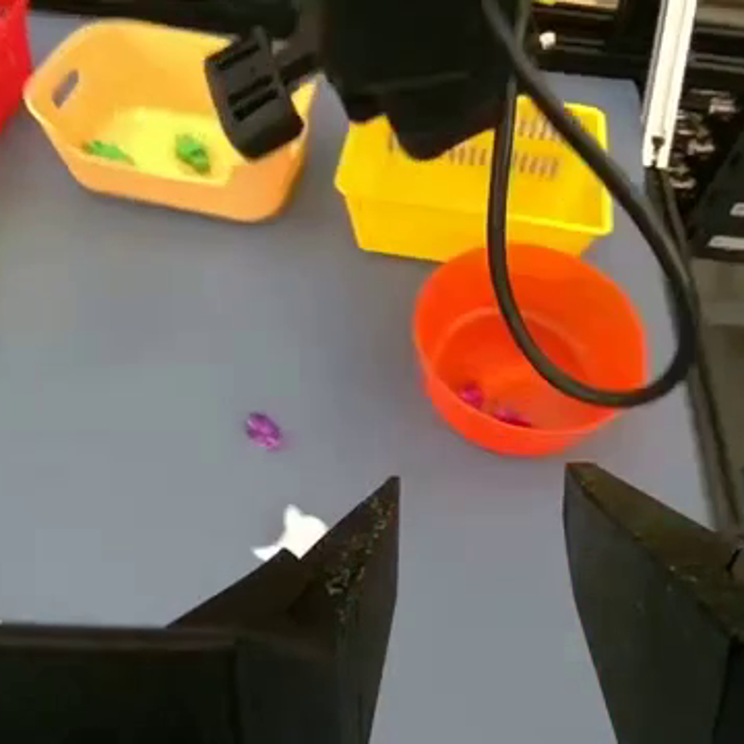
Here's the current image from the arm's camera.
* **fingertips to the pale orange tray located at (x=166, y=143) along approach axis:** 37.1 centimeters
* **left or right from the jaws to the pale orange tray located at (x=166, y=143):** left
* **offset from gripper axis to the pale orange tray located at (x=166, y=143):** left by 17.0 centimeters, then up by 5.1 centimeters
